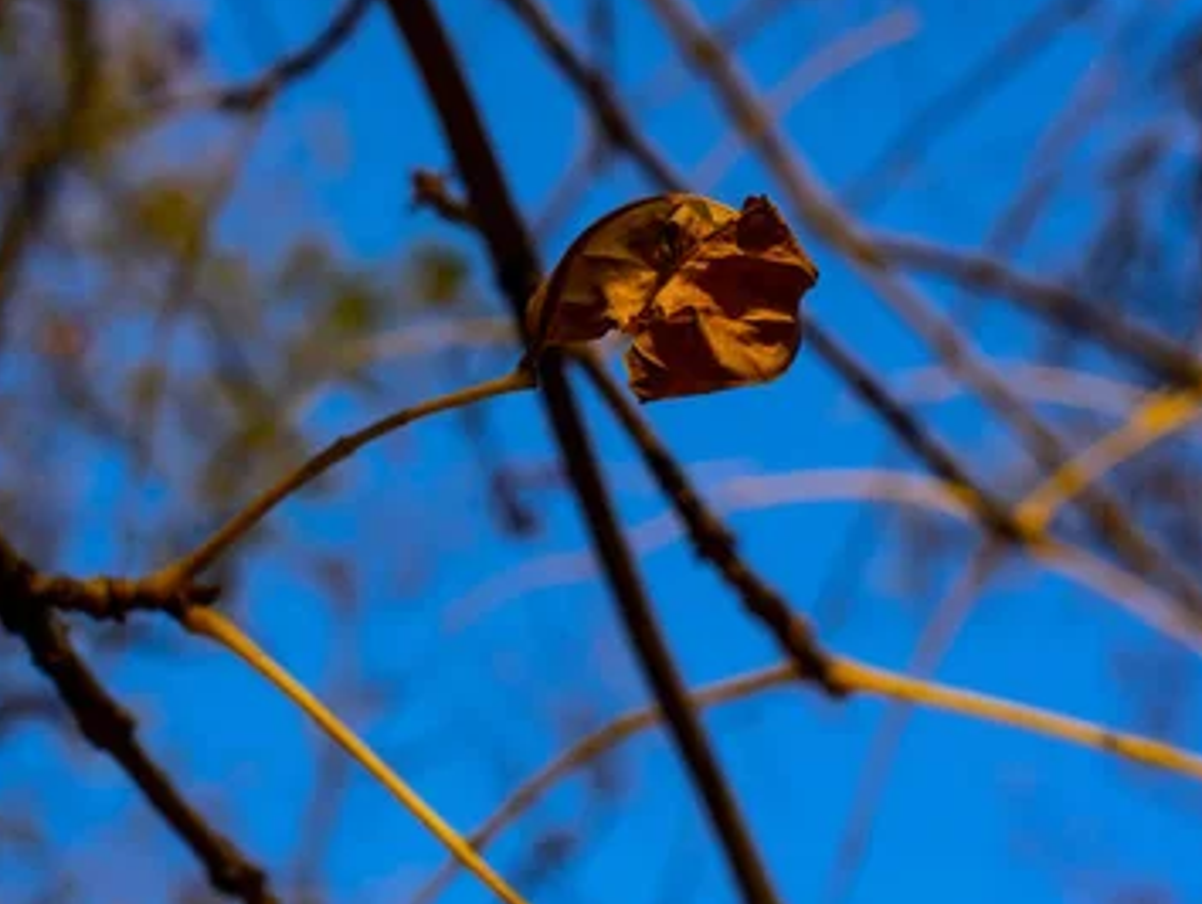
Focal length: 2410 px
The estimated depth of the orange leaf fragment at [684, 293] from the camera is 14 in.
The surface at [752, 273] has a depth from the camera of 14 in.
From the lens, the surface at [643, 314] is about 14 in away.
